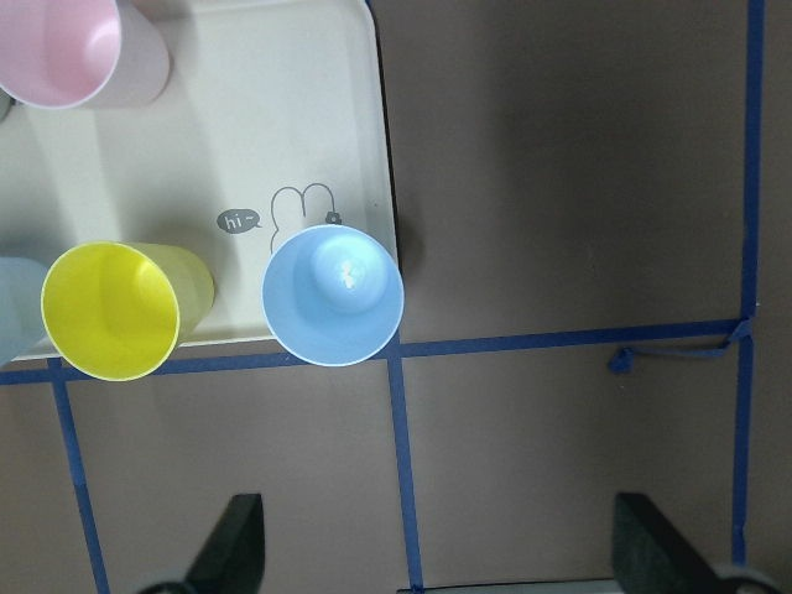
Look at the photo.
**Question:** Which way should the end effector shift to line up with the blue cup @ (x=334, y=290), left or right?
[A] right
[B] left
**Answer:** B

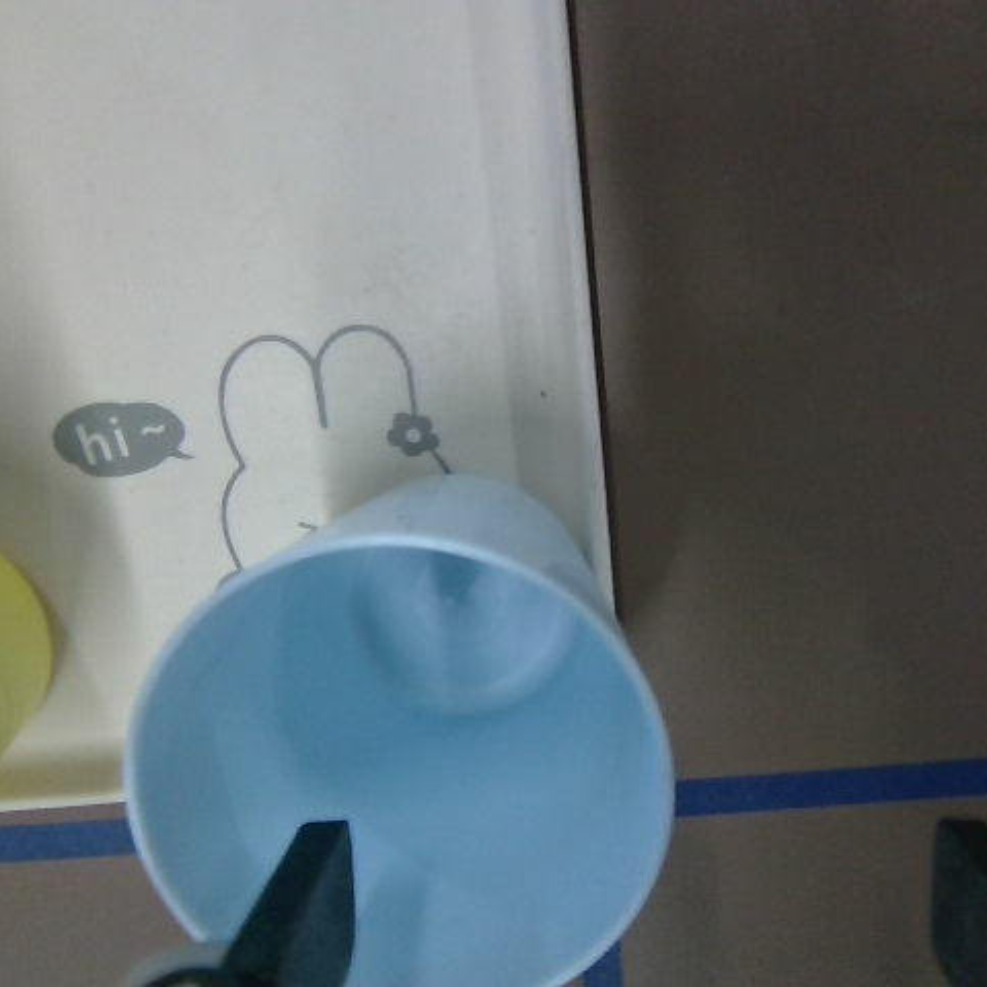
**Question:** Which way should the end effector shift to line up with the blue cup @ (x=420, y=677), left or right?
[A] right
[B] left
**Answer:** B

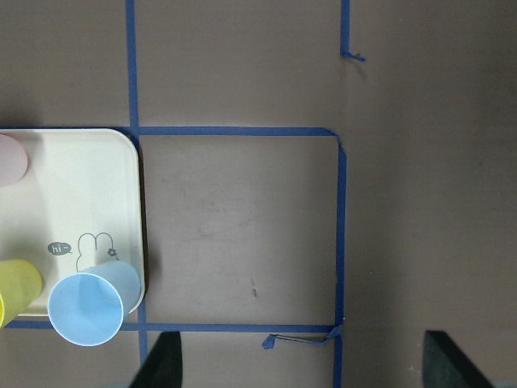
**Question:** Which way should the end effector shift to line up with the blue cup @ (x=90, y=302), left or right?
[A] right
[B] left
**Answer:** B

